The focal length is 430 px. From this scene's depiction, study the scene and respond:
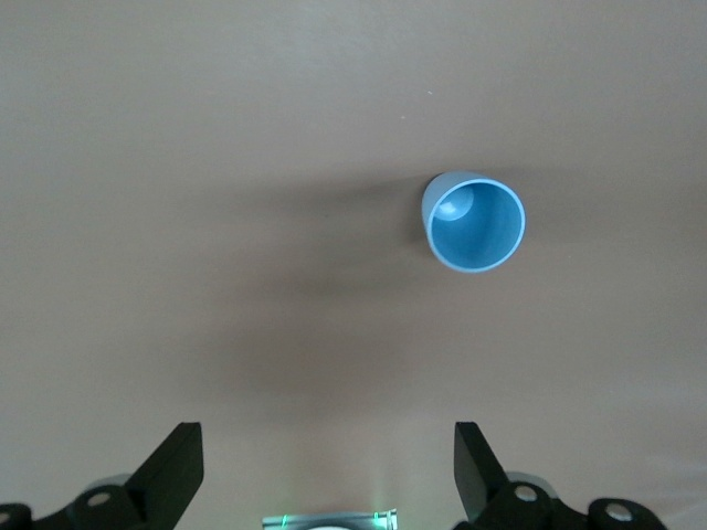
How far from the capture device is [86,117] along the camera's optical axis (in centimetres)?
39.9

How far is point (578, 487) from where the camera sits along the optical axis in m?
0.600

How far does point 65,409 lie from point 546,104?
65.5 cm

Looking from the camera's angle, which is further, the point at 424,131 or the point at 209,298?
the point at 209,298

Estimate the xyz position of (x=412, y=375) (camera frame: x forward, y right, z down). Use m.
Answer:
(0.525, 0.068, 0.130)

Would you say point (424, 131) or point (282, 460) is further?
point (282, 460)

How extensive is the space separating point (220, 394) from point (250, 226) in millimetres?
226

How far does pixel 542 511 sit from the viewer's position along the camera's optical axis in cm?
9.7

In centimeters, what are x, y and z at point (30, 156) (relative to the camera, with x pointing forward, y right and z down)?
(41.2, -31.7, -11.0)

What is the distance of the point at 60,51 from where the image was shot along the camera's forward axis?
37.6 cm

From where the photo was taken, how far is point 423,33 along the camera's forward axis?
0.377m

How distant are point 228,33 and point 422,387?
43.4 cm

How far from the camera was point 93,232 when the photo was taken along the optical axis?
0.444m

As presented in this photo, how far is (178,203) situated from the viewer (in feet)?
1.424

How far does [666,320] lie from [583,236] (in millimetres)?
162

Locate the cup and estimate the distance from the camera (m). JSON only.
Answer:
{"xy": [476, 222], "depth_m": 0.413}

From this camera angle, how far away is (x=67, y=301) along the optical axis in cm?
47.7

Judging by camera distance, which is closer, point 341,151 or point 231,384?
point 341,151
